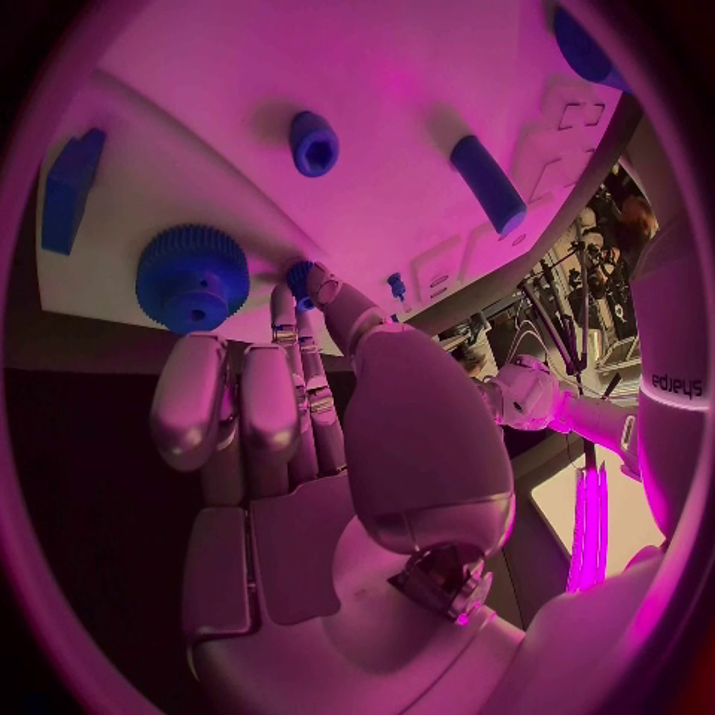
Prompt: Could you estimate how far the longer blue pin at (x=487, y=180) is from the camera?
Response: 59 mm

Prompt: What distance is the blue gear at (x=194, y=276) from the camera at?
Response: 70 mm

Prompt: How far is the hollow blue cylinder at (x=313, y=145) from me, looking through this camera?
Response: 41 mm

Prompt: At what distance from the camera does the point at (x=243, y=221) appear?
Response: 77 mm

